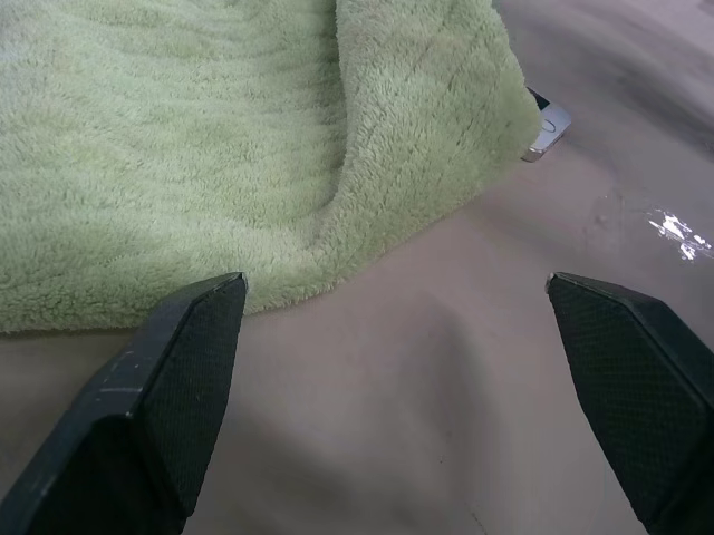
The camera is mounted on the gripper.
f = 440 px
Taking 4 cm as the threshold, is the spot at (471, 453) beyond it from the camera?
yes
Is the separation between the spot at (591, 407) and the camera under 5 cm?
no
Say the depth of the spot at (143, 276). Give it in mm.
92
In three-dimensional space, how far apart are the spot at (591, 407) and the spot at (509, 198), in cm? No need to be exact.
11
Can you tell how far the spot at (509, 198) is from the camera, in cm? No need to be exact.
17
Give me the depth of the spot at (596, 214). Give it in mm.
189
